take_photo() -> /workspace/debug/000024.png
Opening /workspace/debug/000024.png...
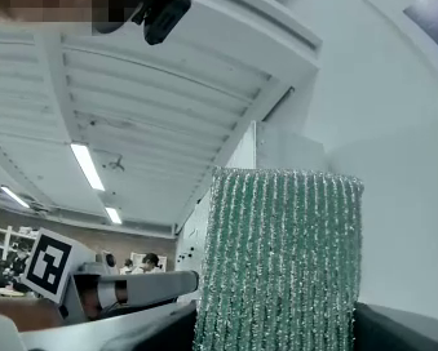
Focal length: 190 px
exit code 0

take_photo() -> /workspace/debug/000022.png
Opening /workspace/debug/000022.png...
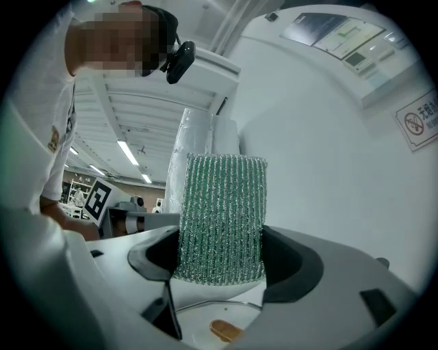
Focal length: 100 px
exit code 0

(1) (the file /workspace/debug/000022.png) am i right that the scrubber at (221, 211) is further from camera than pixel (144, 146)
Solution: no
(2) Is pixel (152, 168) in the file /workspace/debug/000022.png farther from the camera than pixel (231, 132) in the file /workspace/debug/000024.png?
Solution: yes
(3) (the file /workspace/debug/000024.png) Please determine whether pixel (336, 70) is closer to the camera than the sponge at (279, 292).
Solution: no
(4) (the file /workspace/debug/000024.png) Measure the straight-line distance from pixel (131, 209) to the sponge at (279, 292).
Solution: ~4.99 metres
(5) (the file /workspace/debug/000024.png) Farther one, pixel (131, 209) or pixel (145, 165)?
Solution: pixel (131, 209)
